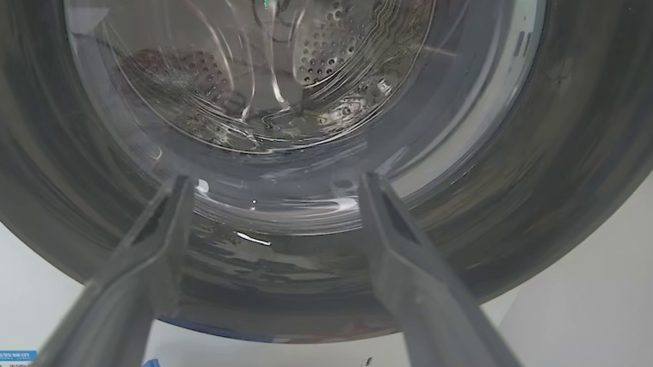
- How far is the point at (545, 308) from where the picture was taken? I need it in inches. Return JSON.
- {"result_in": 32.3}
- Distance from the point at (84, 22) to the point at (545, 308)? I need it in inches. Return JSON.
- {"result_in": 33.8}
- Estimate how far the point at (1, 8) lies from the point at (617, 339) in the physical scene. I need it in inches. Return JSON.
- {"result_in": 38.2}
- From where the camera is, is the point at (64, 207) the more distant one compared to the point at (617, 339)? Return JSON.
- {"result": false}
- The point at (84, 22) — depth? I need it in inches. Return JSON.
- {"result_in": 11.0}
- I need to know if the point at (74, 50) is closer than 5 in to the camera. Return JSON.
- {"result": false}
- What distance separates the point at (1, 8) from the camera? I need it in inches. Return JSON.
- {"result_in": 9.1}
